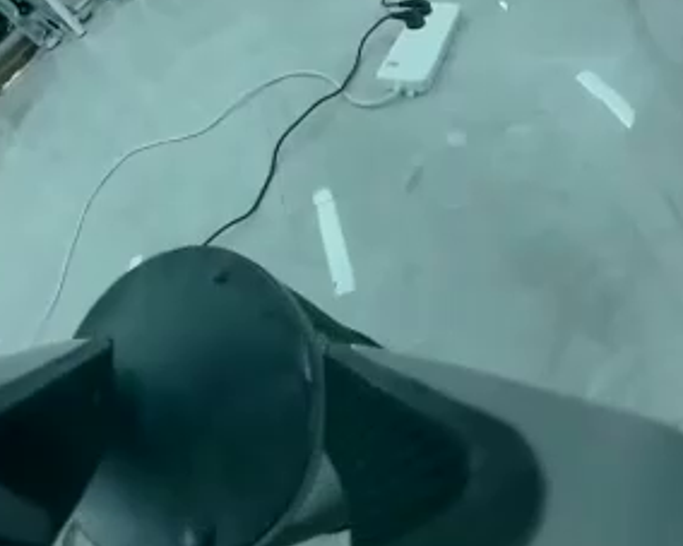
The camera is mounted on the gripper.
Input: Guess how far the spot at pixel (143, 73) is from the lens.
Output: I'd say 37.6 in.
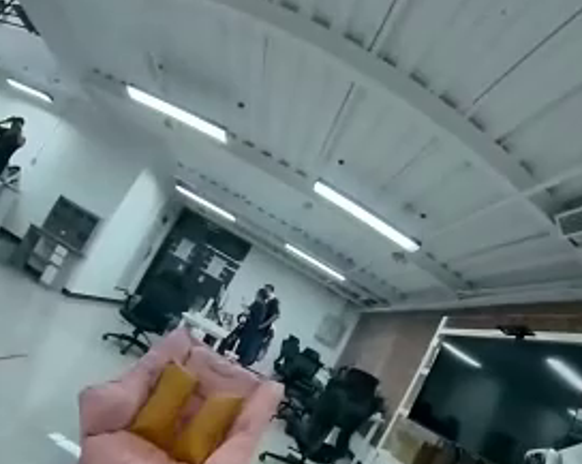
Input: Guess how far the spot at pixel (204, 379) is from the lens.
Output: I'd say 53.5 in.
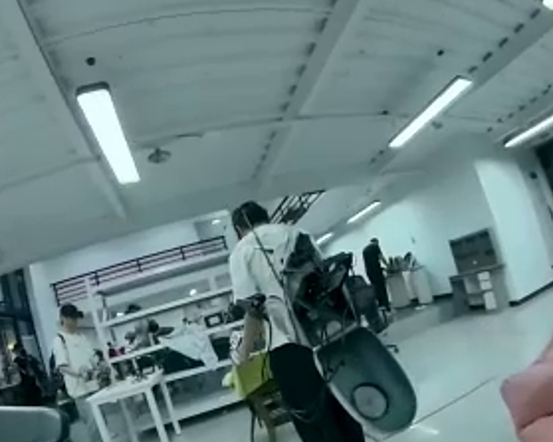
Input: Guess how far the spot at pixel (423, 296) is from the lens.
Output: I'd say 212.2 in.
